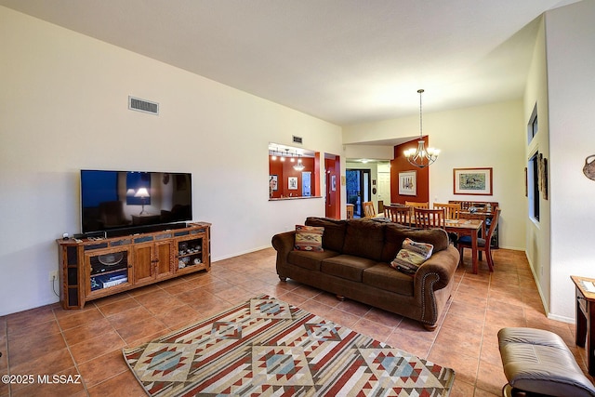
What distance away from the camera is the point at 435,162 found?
20.9ft

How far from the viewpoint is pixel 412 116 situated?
659cm

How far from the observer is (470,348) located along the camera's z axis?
2.22m

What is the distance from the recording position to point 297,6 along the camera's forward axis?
8.70 feet

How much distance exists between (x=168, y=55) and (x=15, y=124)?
6.47 ft

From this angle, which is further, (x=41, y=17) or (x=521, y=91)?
(x=521, y=91)

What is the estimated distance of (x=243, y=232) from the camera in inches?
207

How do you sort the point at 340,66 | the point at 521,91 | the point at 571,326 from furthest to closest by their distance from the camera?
the point at 521,91 > the point at 340,66 > the point at 571,326

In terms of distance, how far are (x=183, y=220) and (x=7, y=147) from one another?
2048 mm

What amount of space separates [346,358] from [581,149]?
9.84 ft

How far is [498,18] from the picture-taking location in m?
2.82

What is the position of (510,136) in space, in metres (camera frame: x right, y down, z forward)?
(4.50, -1.31, 5.43)

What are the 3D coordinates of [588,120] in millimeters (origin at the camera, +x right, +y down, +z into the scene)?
(2813, -754, 2486)

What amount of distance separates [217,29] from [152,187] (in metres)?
2.24

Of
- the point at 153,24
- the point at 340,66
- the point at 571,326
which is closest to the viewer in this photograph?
the point at 571,326

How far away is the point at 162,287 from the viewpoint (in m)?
3.59

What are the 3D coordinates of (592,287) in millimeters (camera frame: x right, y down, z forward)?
(2334, 706, 2037)

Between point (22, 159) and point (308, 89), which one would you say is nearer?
point (22, 159)

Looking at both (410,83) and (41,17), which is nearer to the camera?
(41,17)

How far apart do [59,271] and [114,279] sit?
588 millimetres

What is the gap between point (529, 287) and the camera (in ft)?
11.3

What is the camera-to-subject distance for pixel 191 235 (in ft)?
13.0

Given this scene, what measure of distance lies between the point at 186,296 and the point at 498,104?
700 centimetres
